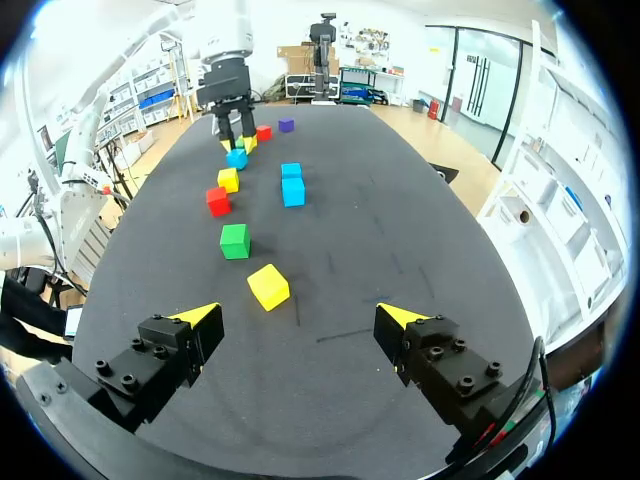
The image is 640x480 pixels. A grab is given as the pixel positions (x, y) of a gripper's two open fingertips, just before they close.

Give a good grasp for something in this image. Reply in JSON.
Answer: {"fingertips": [[276, 197], [310, 194]]}

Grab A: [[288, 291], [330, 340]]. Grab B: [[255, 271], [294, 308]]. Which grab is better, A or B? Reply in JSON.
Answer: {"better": "B", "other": "finger_hits_object"}

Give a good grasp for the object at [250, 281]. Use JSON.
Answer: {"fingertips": [[249, 306], [289, 278]]}

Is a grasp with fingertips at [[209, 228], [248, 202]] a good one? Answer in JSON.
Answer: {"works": false, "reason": "slips"}

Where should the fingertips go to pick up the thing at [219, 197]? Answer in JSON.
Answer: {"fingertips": [[204, 210], [235, 200]]}

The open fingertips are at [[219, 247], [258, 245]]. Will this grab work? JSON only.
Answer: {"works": true}

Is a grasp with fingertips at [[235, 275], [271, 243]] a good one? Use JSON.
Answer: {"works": false, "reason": "slips"}

